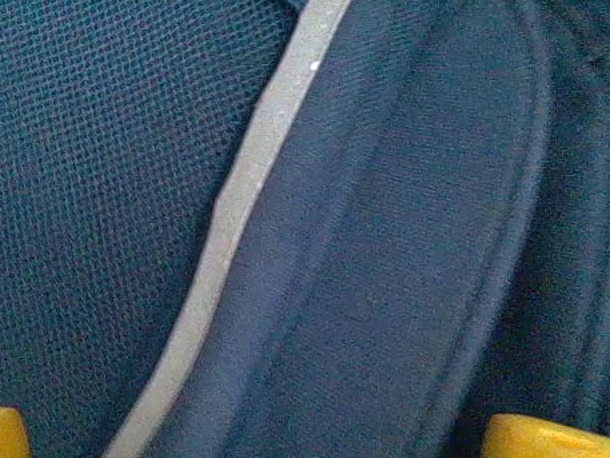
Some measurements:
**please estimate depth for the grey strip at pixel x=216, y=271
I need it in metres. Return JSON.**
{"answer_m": 0.106}

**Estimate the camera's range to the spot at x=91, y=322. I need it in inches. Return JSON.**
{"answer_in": 4.3}

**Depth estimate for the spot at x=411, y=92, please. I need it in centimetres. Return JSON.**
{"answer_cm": 11.5}

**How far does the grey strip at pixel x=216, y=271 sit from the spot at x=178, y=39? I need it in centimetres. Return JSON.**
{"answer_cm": 5.2}

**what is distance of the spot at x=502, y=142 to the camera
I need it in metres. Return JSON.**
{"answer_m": 0.105}

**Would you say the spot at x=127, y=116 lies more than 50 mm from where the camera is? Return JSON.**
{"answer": true}

